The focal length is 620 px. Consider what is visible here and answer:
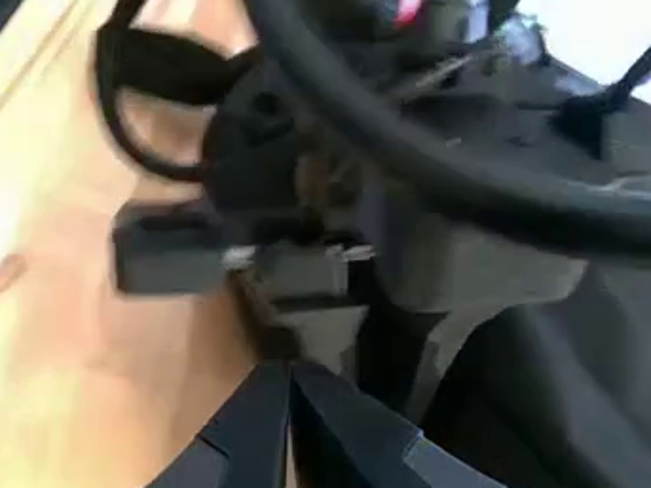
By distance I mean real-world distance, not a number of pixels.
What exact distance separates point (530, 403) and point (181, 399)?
135mm

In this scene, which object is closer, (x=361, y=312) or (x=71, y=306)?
(x=361, y=312)

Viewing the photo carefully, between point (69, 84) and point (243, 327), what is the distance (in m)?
0.170

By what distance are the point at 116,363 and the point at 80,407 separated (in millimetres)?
25

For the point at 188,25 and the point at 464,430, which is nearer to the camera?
the point at 464,430

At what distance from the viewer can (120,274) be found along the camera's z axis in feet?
0.558

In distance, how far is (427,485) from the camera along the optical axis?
0.063m

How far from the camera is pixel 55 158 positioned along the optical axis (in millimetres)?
291

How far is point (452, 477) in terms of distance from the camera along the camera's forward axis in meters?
0.065

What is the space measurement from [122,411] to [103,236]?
0.088 metres

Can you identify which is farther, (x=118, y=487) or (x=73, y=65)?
(x=73, y=65)

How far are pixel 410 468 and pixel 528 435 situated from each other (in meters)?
0.186

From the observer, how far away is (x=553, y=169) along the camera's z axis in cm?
14.0

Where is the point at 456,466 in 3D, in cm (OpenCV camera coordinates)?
(1.4, 2.4, 6.7)

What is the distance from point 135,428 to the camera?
228 millimetres

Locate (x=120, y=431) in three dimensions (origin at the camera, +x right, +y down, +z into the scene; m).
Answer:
(-0.079, 0.072, 0.224)

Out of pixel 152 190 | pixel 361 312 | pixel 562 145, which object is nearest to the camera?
pixel 562 145

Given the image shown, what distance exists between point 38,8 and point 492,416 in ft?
1.095

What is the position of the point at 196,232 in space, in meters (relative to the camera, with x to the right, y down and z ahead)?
(-0.038, -0.003, 0.177)

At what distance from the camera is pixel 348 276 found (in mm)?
197

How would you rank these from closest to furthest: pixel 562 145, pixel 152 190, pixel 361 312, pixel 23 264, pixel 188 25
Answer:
1. pixel 562 145
2. pixel 361 312
3. pixel 23 264
4. pixel 152 190
5. pixel 188 25

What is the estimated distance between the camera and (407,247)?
15.6 centimetres

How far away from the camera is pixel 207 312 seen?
281 millimetres
